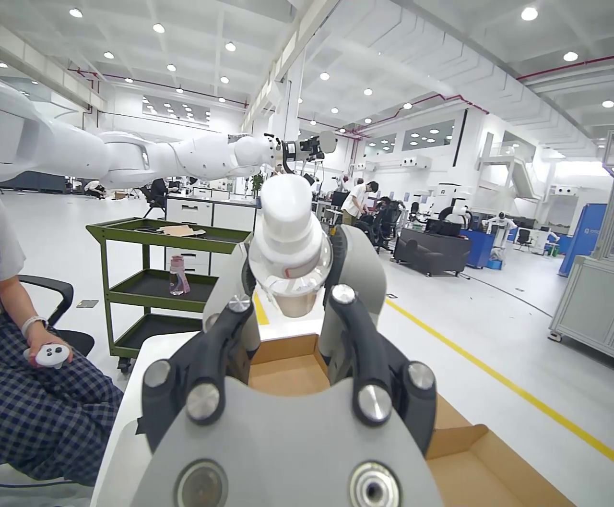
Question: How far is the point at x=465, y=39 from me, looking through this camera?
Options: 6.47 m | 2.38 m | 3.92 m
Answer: 2.38 m

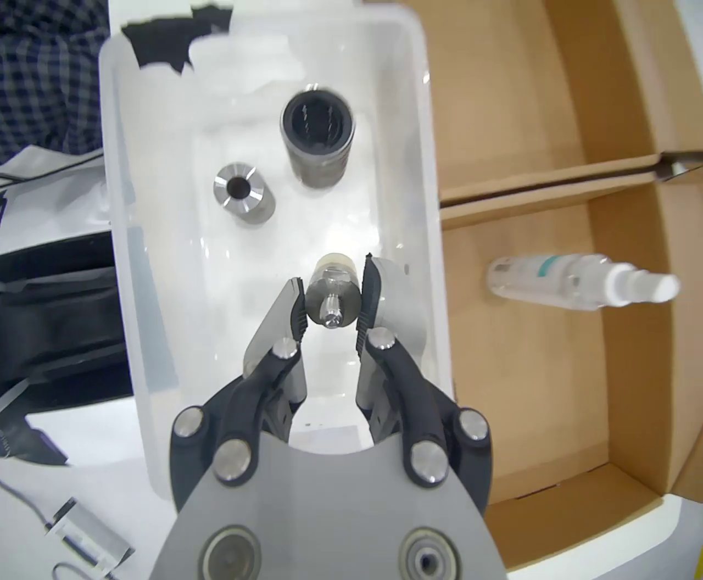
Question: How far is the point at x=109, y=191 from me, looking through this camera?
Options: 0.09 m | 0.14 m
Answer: 0.14 m

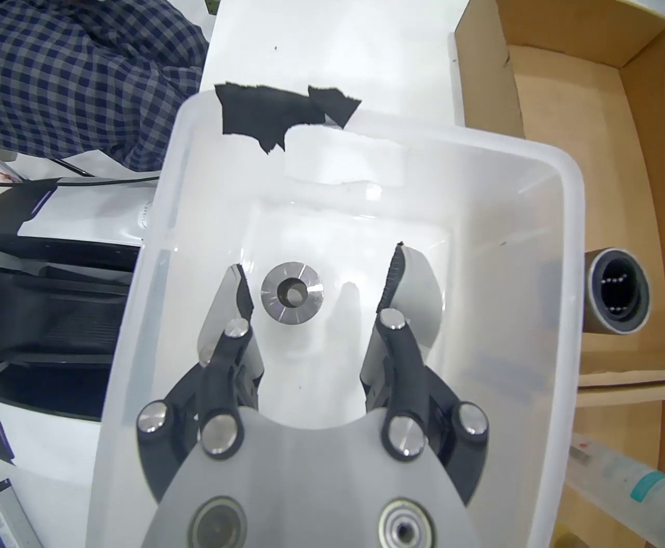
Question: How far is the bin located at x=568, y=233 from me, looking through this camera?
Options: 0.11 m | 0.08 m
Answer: 0.11 m

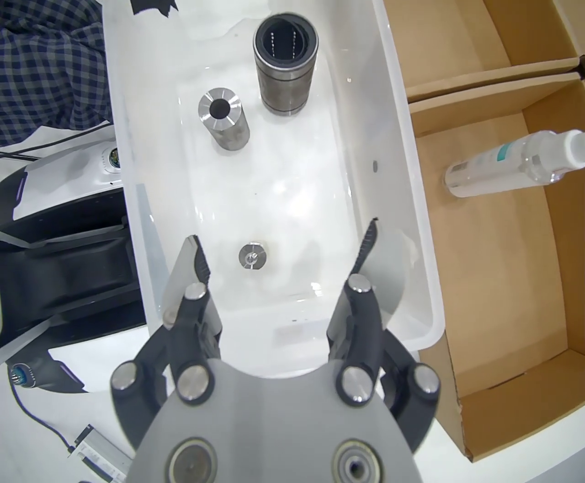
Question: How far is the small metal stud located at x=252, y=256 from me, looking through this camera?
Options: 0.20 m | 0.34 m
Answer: 0.20 m

